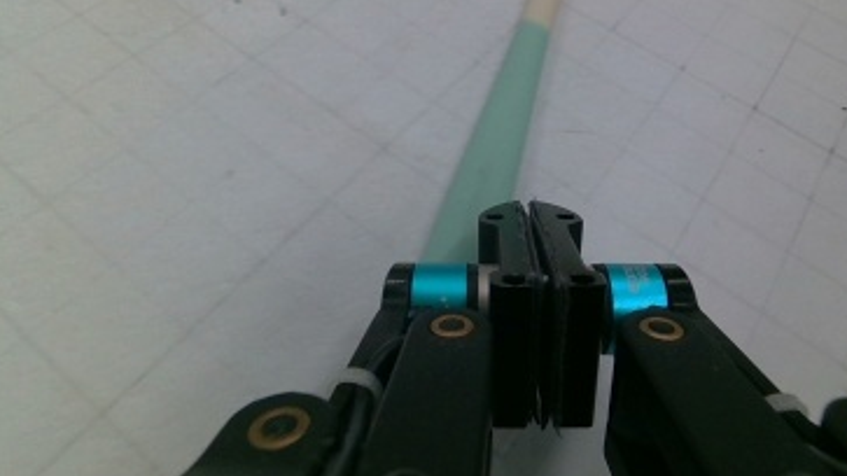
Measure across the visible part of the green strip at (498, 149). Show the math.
Real span ~ 1.5 cm
Opposite edges: (469, 137), (521, 159)
Apparent span = sqrt((521 - 469)**2 + (159 - 137)**2) = 56 px
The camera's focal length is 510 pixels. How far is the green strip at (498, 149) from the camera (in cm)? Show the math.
Distance = focal length * real span / apparent span = 510 * 1.5 / 56 = 13.7 cm
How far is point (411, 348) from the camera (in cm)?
6.4
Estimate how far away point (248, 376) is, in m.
0.100
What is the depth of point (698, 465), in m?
0.048
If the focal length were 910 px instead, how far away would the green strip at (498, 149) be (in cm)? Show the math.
Distance = focal length * real span / apparent span = 910 * 1.5 / 56 = 24.4 cm
